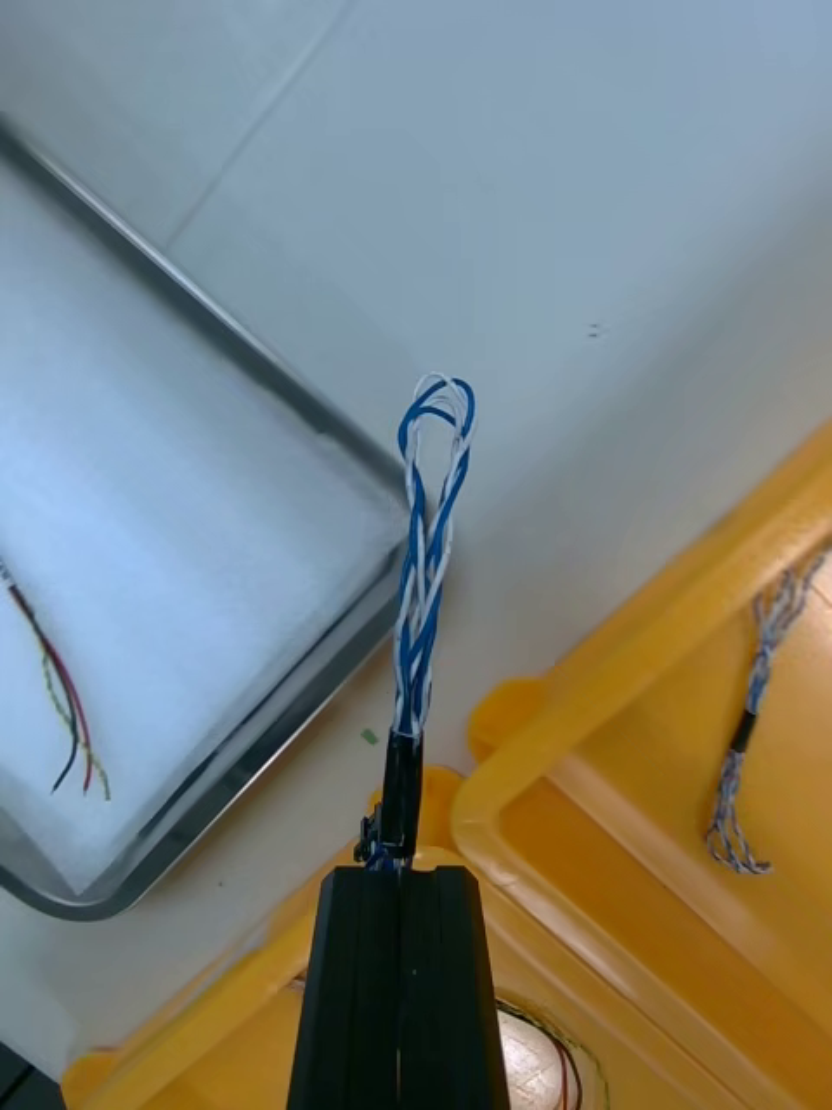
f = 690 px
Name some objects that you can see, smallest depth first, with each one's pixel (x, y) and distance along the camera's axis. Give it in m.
silver metal tray: [257, 743]; 0.271 m
yellow plastic bin: [590, 807]; 0.298 m
red black wire: [71, 710]; 0.299 m
yellow plastic bin: [227, 1044]; 0.348 m

